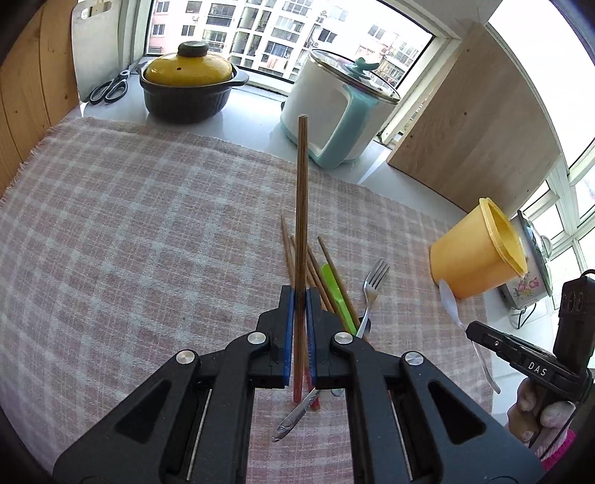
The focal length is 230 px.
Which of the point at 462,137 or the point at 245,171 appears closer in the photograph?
the point at 245,171

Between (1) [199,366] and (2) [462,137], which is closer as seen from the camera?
(1) [199,366]

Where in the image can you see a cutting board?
(95,41)

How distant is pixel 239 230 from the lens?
0.25 meters

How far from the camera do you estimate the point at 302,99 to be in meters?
0.31

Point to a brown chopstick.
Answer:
(301, 194)

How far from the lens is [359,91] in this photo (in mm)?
251

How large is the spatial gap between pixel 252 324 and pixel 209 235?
102mm

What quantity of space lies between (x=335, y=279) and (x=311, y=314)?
0.516 feet

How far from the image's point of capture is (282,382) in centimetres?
6.6

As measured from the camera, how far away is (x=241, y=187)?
0.911 feet

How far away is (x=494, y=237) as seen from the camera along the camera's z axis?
0.22 m

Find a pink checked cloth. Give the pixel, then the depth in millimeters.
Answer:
[149,231], 205 millimeters

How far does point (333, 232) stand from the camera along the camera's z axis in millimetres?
297

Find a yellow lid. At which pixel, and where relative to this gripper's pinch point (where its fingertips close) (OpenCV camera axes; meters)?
(189,70), offset (-0.153, -0.266, 0.103)

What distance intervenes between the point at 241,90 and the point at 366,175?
320 millimetres

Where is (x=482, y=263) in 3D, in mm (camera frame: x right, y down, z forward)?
(261, 39, 244)

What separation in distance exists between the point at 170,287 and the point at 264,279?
9.6 cm

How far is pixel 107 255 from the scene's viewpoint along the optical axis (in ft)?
0.57

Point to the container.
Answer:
(480, 253)

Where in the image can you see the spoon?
(448, 298)

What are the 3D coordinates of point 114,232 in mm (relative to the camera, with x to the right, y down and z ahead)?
(-196, -2, 186)

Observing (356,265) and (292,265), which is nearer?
(292,265)
